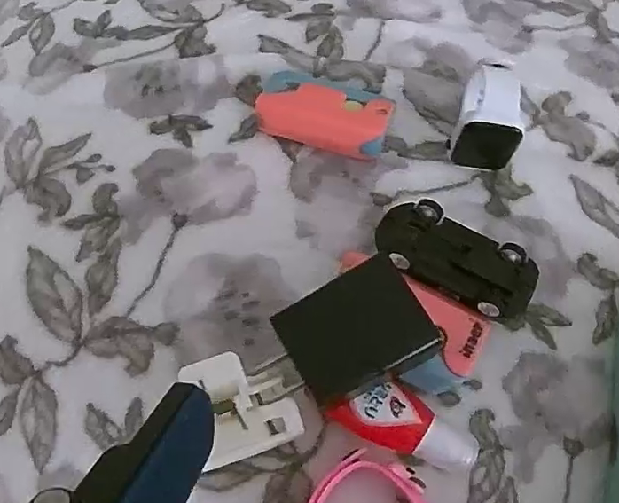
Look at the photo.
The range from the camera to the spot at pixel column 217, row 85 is 30 cm.
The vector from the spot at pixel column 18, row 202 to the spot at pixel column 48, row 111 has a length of 6 cm.
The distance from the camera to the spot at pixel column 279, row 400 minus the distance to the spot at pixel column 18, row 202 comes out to -7 cm.
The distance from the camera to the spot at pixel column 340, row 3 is 34 cm.
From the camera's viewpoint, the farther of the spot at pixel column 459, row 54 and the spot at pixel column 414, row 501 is the spot at pixel column 459, row 54.
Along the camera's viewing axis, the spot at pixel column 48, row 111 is 29 cm out.
